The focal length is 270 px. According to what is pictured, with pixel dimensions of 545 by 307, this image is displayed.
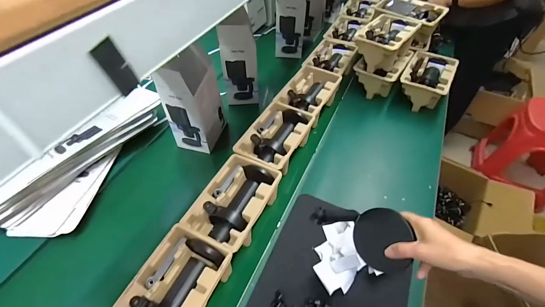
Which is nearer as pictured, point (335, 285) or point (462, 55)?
point (335, 285)

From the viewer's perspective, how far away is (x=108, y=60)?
0.135 meters

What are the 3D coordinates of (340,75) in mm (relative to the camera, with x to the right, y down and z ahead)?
(230, -265, 922)

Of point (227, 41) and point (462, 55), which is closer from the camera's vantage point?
point (227, 41)

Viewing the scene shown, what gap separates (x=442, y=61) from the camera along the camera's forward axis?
0.950m

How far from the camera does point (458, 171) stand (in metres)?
1.390

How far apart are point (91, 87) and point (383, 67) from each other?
0.973 metres

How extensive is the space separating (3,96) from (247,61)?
826mm

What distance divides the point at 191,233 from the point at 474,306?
0.946 m

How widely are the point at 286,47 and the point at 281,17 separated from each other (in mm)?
135

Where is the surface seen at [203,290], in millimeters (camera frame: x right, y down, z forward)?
(-128, 253, 500)

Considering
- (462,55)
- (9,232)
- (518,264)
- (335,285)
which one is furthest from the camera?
(462,55)

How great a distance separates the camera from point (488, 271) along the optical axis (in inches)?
12.78

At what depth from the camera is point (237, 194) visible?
26.20 inches

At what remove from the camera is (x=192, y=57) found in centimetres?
81.0

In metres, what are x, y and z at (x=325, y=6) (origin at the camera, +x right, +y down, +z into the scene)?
(0.255, -0.707, 1.308)

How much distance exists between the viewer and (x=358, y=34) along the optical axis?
35.29 inches

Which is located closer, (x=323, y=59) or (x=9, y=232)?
(x=9, y=232)

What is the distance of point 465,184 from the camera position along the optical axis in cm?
137.2

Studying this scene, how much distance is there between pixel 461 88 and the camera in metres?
1.319

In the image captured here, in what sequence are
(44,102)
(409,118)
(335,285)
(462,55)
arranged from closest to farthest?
(44,102) → (335,285) → (409,118) → (462,55)

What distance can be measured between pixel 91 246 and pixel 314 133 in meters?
0.718

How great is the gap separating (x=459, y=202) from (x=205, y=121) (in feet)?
4.561
